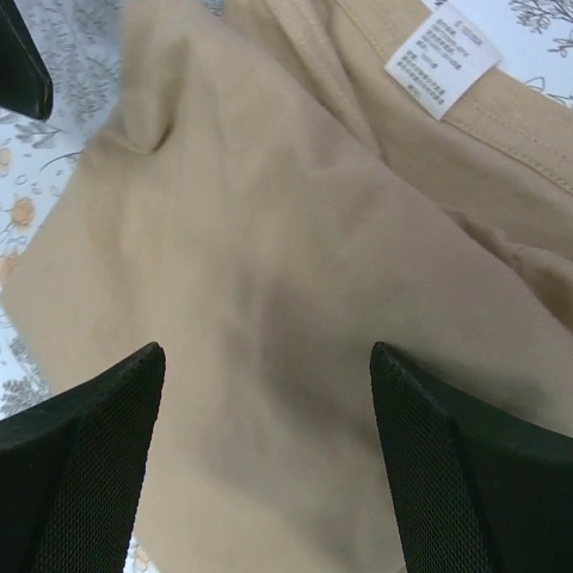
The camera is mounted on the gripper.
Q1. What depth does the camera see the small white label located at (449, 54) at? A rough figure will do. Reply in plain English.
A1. The distance from the camera to the small white label located at (449, 54) comes out to 18 centimeters.

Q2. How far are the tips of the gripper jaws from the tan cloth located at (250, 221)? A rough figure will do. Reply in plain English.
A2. Straight-line range from the fingertips to the tan cloth located at (250, 221): 5 centimeters.

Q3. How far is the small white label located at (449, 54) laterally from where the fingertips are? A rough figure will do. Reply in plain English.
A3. Compared with the fingertips, the small white label located at (449, 54) sits off to the side by 7 centimeters to the right.

